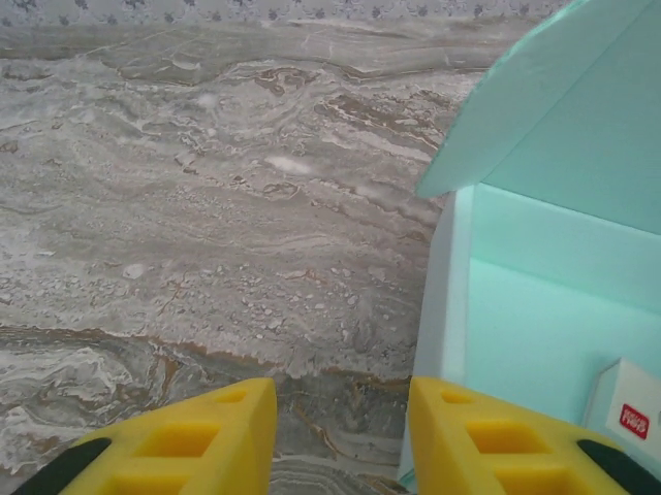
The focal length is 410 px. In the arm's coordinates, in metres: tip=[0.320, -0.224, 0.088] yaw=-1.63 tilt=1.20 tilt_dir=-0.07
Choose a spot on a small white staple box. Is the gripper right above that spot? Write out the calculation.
Small white staple box: at (623, 411)
Spot straight below the gripper: (336, 480)
Error right in the image ≈ 0.093 m
Error up in the image ≈ 0.014 m
Image right, in the arm's axes = (cos(yaw), sin(yaw)) = (cos(-1.63), sin(-1.63)) = (-0.059, -0.998)
Image up, in the arm's axes = (-sin(yaw), cos(yaw)) = (0.998, -0.059)
Move = error right × image right + error up × image up = 0.093 × (-0.059, -0.998) + 0.014 × (0.998, -0.059) = (0.008, -0.094) m
Target = tip + move = (0.320, -0.224) + (0.008, -0.094) = (0.328, -0.318) m
Distance to move = √(0.008² + (-0.094)²) = 0.094 m
Lined up (within 0.02 m)? 0.094 ≥ 0.02, so no
